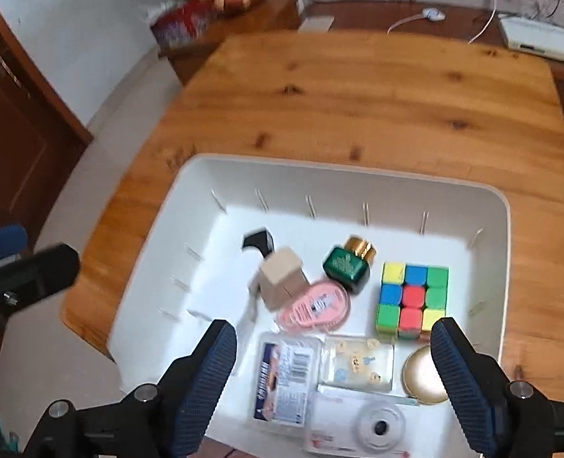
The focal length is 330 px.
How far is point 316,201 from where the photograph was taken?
0.327 m

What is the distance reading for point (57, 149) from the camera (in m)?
1.686

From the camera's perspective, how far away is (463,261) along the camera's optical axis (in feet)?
0.924

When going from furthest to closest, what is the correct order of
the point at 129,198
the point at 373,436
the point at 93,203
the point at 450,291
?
1. the point at 93,203
2. the point at 129,198
3. the point at 450,291
4. the point at 373,436

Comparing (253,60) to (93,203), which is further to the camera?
(93,203)

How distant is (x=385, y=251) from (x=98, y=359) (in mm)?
1220

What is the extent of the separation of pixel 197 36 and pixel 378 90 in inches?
38.42

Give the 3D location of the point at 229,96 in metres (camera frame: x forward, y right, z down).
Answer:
(0.513, -0.091, -0.216)

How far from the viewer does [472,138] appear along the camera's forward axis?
0.348 meters

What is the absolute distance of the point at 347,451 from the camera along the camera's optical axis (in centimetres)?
21.3

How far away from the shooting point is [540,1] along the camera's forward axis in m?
0.769

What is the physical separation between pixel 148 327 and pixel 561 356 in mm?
397

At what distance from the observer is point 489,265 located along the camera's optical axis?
233mm

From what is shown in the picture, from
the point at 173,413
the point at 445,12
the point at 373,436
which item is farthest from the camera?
the point at 445,12

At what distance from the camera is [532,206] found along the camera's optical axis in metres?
0.285

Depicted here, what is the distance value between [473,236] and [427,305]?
98mm

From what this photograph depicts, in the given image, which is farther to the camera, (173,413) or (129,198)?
(129,198)

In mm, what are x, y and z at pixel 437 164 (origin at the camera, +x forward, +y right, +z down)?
(344, 174, -75)

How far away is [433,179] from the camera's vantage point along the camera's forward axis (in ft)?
0.796

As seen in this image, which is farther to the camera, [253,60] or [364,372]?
[253,60]

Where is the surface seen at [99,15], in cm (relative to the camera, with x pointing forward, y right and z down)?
(161.8, -127.4, -138.5)

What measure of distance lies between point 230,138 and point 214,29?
2.997ft

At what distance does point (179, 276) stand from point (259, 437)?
18.0 centimetres
